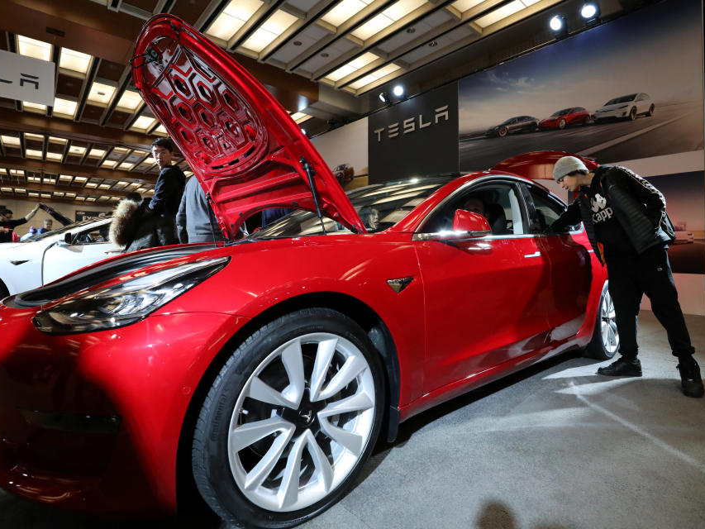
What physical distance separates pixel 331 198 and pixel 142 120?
10447 millimetres

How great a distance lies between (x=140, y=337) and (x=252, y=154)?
3.56 ft

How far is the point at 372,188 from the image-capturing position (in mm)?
2166

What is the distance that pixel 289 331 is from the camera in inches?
41.9

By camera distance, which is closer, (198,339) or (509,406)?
(198,339)

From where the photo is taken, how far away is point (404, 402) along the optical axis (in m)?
1.37

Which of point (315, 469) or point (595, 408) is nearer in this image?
point (315, 469)

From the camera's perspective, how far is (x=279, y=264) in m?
1.11

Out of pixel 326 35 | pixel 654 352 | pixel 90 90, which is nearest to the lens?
pixel 654 352

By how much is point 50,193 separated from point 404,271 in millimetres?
27211

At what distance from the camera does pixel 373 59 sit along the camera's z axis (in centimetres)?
711

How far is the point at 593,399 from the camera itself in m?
2.06

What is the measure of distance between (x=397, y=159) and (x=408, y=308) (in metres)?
6.86

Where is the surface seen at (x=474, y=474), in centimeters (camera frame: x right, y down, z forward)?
(43, 74, 138)

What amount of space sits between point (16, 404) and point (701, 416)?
2.69 meters

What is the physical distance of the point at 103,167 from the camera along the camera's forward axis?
48.3 feet

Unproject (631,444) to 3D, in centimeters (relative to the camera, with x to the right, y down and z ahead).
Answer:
(113, 73, 163)

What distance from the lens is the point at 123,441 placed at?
0.87 meters

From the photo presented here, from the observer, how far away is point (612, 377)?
2385 millimetres

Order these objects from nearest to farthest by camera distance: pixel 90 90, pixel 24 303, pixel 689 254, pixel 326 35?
pixel 24 303 → pixel 689 254 → pixel 326 35 → pixel 90 90

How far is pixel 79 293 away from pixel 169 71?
1103mm

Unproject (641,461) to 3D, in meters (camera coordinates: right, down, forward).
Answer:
(1.08, 0.74, 1.50)

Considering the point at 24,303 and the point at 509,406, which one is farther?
the point at 509,406
